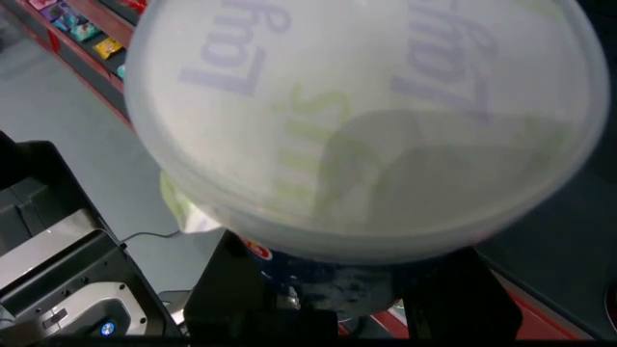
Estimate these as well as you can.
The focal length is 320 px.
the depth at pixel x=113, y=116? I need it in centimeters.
158.7 cm
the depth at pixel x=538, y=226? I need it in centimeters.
26.6 cm
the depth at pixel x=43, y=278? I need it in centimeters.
43.3 cm
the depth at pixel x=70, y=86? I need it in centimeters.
171.7 cm
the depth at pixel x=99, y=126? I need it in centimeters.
156.7 cm
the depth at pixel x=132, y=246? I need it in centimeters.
129.1 cm
